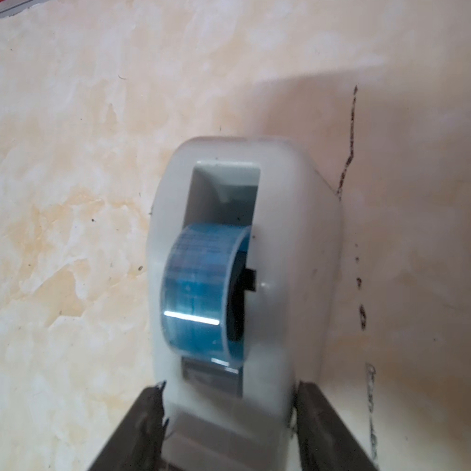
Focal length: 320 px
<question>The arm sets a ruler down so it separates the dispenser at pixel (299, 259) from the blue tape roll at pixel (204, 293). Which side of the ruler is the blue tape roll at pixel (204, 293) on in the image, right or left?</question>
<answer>left</answer>
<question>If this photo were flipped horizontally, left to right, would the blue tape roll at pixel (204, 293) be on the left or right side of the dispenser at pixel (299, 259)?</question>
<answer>right</answer>
